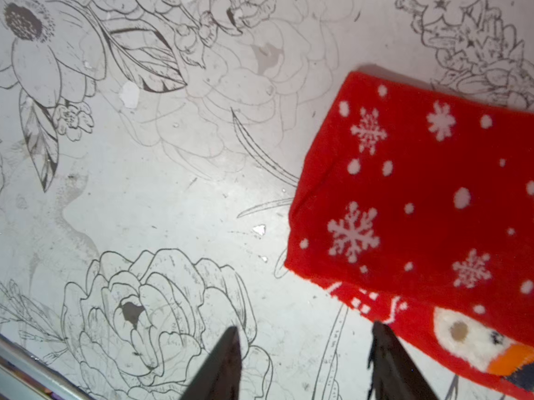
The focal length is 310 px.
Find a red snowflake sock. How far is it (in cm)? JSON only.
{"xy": [467, 212], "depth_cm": 11.8}
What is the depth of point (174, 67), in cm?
14.4
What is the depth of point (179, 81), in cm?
14.5
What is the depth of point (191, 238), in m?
0.160
